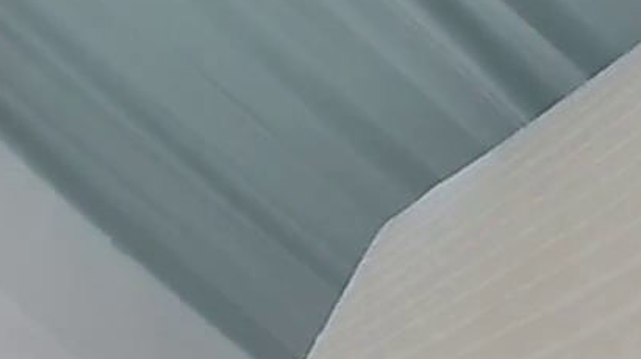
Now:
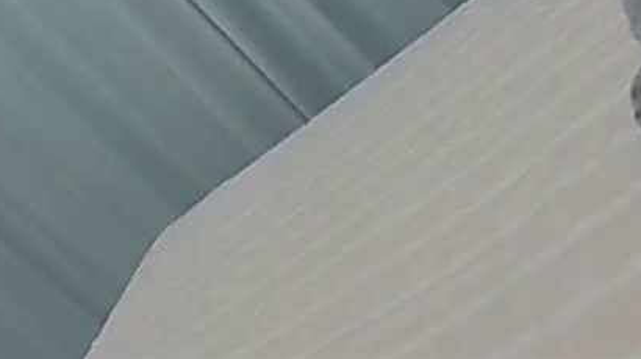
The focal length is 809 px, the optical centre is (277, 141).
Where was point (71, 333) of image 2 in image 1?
[307, 291]
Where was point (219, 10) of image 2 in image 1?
[430, 11]
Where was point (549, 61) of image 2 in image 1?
out of view
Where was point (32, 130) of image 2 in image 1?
[263, 117]
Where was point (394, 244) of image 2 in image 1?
[547, 336]
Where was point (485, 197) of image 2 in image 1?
[621, 314]
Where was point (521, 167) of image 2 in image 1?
out of view
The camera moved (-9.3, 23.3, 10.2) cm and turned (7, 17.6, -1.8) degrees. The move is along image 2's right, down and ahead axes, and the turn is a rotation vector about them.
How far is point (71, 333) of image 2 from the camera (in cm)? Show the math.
Same point in image 1: (307, 291)
Lens distortion: too large to triangulate
Estimated depth ≈ 250.1 cm
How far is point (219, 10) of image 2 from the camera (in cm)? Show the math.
Same point in image 1: (430, 11)
Lens distortion: small
With the camera's turn undone = (430, 11) rotated by (-7, -17.6, 1.8) degrees = (181, 113)
Parallax in y = 113 - 10 = 103 px
Pixels from centre = 113 - 141 = -28 px
Depth = (focal length * move down - pixels from centre * move ahead) / parallax = (809 * 23.3 - (-28) * 10.2) / 103 = (18849.7 - (-285.6)) / 103 = 19135.3 / 103 = 185.8 cm
